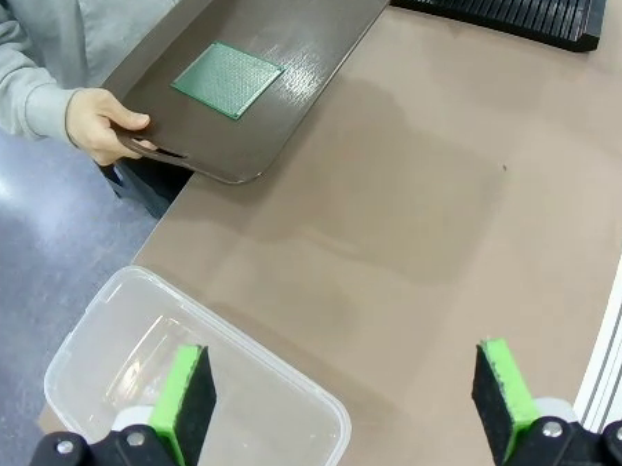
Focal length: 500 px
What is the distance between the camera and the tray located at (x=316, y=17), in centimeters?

The camera is 57.3cm from the tray located at (x=316, y=17).

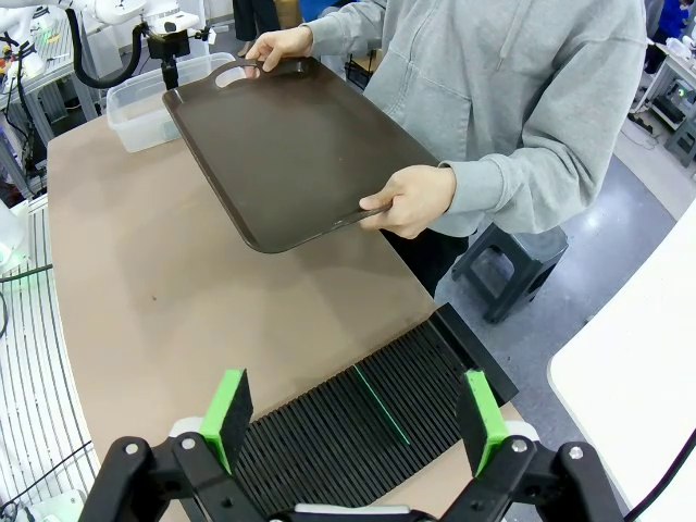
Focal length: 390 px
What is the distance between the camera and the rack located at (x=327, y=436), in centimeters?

The camera is 49.8cm from the rack located at (x=327, y=436).

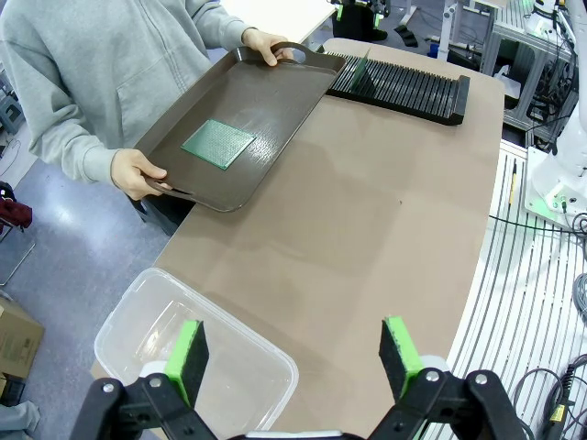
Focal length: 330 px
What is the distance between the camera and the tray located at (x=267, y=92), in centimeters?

The camera is 61.4cm from the tray located at (x=267, y=92).

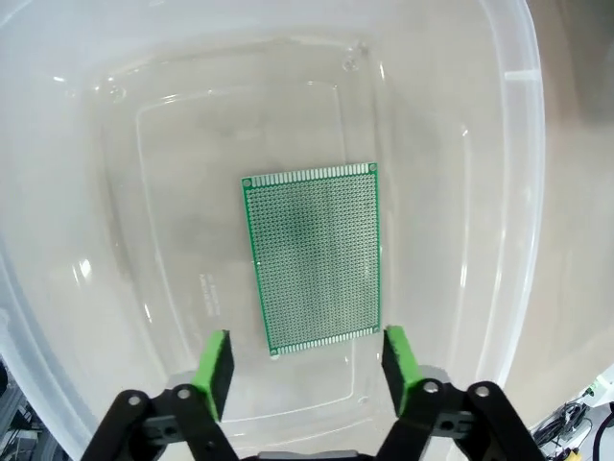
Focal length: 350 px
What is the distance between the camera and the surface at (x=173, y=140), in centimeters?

The camera is 16.8cm from the surface at (x=173, y=140).

